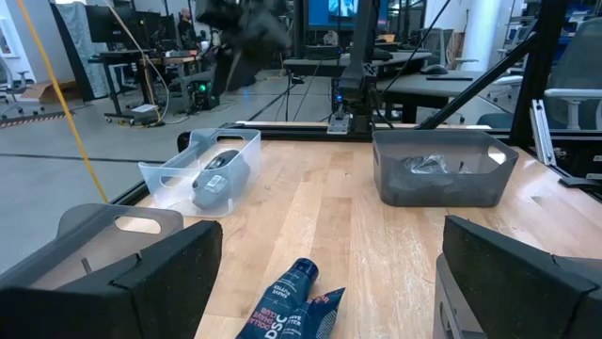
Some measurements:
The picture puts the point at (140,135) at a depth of 330cm.
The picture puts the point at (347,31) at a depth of 118cm.
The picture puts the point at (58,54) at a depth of 409cm.
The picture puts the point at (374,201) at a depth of 48cm.
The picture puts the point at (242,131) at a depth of 59cm.
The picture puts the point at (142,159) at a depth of 265cm.
